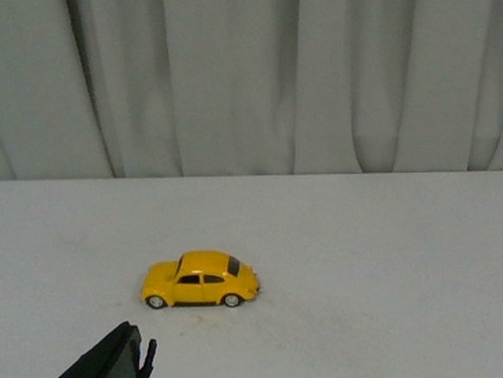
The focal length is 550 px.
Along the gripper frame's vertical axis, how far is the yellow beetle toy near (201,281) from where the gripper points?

21.9 cm down

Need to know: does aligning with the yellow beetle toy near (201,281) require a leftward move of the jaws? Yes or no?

yes

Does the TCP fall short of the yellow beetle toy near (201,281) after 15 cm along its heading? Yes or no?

yes

